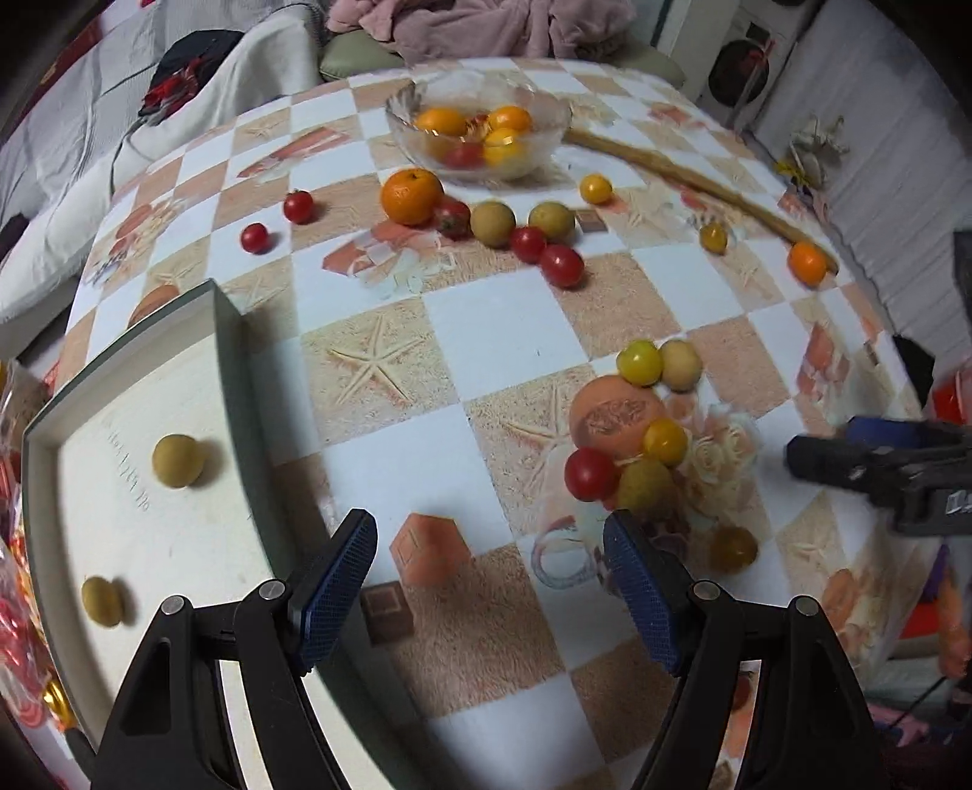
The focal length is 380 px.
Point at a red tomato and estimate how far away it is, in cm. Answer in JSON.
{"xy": [591, 473], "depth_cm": 14.2}
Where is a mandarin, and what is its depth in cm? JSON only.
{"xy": [412, 197], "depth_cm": 17.9}
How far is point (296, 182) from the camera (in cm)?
21.5
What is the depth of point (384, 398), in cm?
16.4
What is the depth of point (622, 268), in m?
0.203
